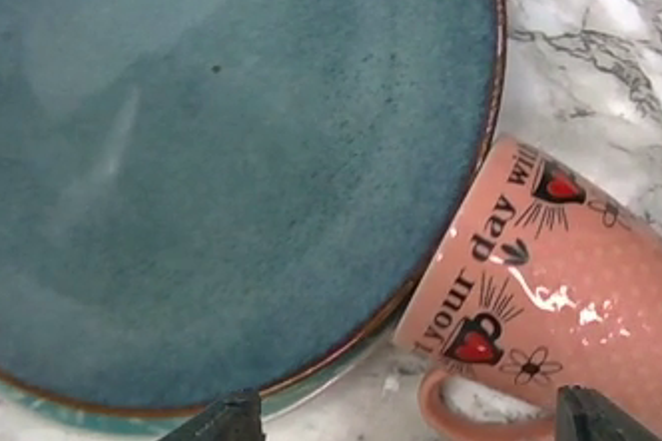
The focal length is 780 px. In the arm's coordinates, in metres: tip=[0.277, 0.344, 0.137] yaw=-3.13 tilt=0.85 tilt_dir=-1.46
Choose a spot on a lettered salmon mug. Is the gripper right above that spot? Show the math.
Lettered salmon mug: at (549, 290)
Where the gripper would land: (451, 372)
Error right in the picture: about 0.026 m
Error up in the picture: about 0.022 m
Picture right, in the arm's axes = (cos(yaw), sin(yaw)) = (cos(-3.13), sin(-3.13)) = (-1.000, -0.012)
Picture up, in the arm's axes = (-sin(yaw), cos(yaw)) = (0.012, -1.000)
Move = error right * picture right + error up * picture up = 0.026 * (-1.000, -0.012) + 0.022 * (0.012, -1.000) = (-0.026, -0.022) m
Target = tip + move = (0.277, 0.344) + (-0.026, -0.022) = (0.251, 0.322) m
Length of the move = sqrt((-0.026)^2 + (-0.022)^2) = 0.034 m
Lined up (within 0.02 m)? 0.034 >= 0.02, so no
